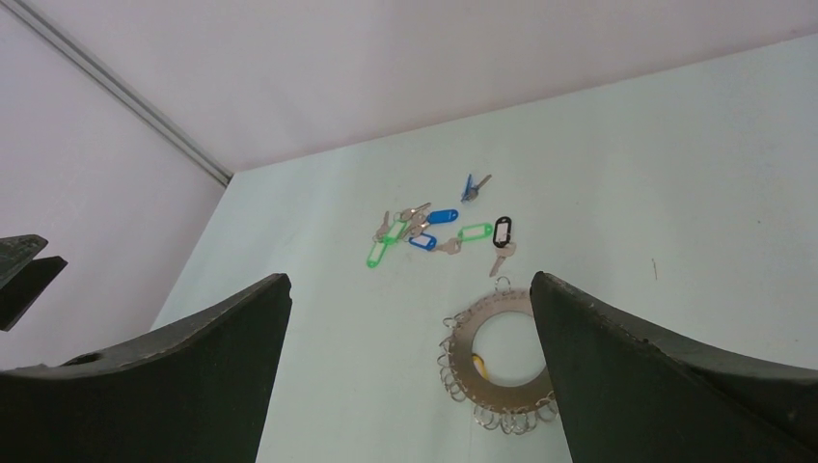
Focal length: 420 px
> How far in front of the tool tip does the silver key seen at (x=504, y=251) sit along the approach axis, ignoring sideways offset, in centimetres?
approx. 23.6 centimetres
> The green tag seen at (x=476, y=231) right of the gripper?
yes
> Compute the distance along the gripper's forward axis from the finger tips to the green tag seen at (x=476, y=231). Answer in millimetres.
approx. 278 millimetres
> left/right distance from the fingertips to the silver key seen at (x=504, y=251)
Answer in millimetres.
117 millimetres right
